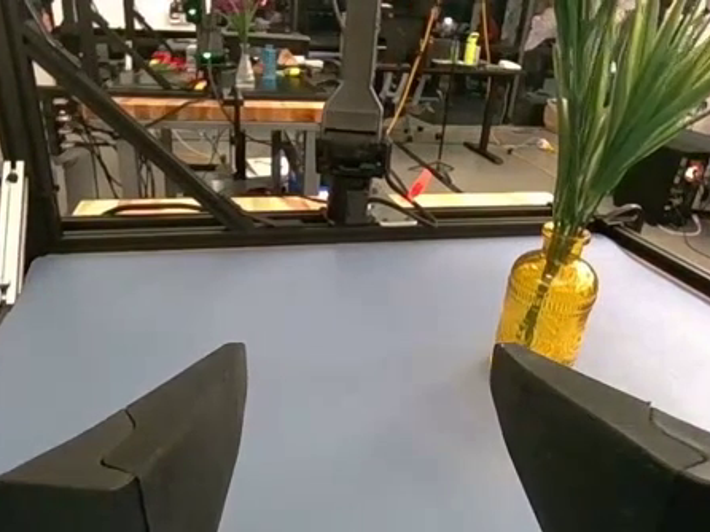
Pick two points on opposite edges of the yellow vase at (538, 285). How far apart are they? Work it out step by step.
True size ≈ 6.3 cm
Edges: (509, 276), (592, 303)
Size in pixels = √((592 - 509)² + (303 - 276)²) = 87 px
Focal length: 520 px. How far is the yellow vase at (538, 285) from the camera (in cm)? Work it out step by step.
Depth = focal length · true size / size in pixels = 520 · 6.3 / 87 = 37.7 cm
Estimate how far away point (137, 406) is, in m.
0.076
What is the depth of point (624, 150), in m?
0.317
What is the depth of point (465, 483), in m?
0.332
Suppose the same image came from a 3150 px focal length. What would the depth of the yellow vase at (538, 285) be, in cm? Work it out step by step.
Depth = focal length · true size / size in pixels = 3150 · 6.3 / 87 = 228.1 cm
